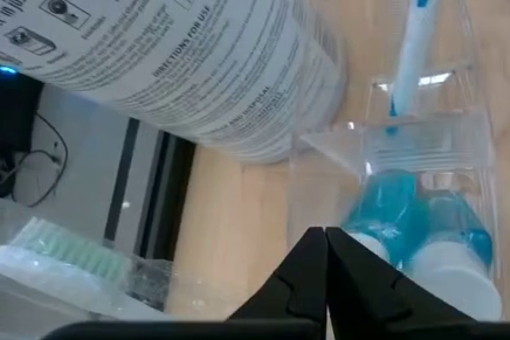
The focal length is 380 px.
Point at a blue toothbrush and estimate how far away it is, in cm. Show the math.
Pixel: (420, 30)
Opposite edges: (403, 35), (431, 41)
Span in the image = sqrt((431 - 403)^2 + (41 - 35)^2) = 29 px
Actual span ≈ 1.0 cm
Depth = focal length * actual span / span in the image = 380 * 1.0 / 29 = 13.1 cm
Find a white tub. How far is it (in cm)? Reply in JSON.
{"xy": [144, 41], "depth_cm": 12.0}
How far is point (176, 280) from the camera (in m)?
0.262
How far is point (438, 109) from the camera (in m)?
0.201
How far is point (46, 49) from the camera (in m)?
0.109
